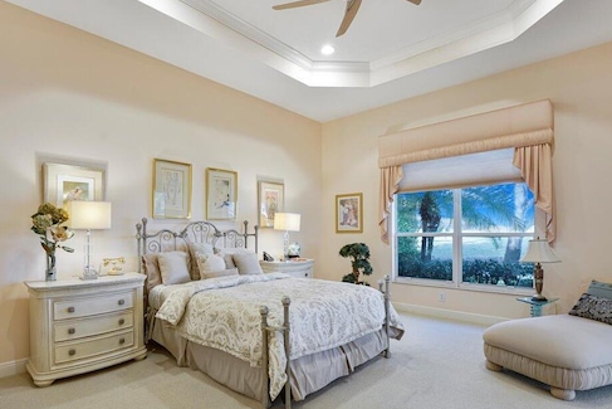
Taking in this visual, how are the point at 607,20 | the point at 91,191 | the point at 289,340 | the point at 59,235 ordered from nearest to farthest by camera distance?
the point at 289,340 < the point at 59,235 < the point at 91,191 < the point at 607,20

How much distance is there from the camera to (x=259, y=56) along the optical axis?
4.47m

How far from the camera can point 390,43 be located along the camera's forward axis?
15.6 feet

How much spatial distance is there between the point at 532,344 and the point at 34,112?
5.18 metres

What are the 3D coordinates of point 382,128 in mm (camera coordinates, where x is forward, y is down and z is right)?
(6249, -1308, 1309)

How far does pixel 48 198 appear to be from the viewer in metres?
3.18

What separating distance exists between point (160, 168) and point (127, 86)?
1.03 meters

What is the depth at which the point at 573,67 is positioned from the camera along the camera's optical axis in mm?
4746

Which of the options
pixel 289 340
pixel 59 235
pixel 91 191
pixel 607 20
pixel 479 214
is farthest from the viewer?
pixel 479 214

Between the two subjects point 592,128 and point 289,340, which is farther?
point 592,128

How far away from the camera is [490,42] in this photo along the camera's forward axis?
14.7 feet

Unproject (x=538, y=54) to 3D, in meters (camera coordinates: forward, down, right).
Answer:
(4.77, -1.87, 2.91)

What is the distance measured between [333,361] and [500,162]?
12.8 feet

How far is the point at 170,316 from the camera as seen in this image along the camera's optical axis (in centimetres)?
310

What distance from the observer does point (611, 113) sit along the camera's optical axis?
176 inches

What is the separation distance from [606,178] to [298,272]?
4060mm

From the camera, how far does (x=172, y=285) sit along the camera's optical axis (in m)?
3.68

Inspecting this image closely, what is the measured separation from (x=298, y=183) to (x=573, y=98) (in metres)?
4.00

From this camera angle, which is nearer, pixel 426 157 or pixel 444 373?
pixel 444 373

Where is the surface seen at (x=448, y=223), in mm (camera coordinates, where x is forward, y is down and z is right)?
(5737, 332, 2262)

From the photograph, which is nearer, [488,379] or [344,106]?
[488,379]

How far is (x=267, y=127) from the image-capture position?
5880mm

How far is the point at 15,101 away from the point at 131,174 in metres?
1.28
